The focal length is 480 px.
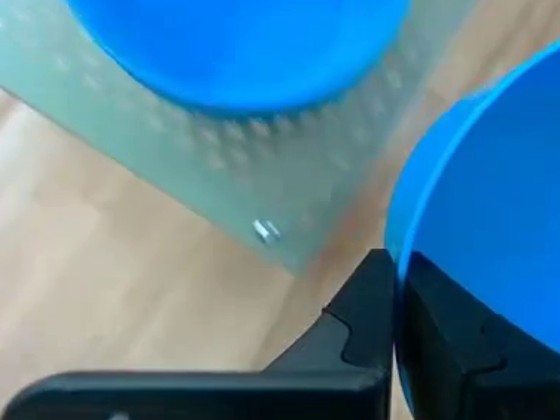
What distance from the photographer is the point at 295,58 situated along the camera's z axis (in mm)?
180

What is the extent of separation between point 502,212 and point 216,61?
118 mm

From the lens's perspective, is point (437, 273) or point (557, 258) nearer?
point (437, 273)

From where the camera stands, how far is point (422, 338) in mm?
79

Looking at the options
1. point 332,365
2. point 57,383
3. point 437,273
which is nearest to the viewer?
point 57,383

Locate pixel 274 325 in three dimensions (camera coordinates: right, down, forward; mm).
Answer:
(-2, 80, 341)

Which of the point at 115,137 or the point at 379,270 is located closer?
the point at 379,270

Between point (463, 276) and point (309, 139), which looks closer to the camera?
point (463, 276)

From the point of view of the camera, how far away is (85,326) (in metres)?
0.342

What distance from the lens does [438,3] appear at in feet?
0.756

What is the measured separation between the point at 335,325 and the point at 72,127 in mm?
195

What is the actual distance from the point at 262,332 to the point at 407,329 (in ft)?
0.861

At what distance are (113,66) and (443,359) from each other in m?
0.209

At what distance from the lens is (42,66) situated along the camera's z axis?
0.230m

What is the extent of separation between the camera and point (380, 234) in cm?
34.2

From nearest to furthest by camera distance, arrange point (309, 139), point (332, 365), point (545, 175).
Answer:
point (332, 365) → point (545, 175) → point (309, 139)

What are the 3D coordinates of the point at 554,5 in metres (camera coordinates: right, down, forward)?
(0.216, -0.162, 0.345)

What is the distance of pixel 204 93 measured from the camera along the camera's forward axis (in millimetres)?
170

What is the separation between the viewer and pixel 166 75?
0.180 meters

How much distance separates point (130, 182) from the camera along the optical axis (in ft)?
1.129

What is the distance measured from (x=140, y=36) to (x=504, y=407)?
0.178 m

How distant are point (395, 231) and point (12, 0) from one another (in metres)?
0.214

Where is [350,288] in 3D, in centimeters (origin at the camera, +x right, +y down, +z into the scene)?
(1.3, 1.4, 8.4)
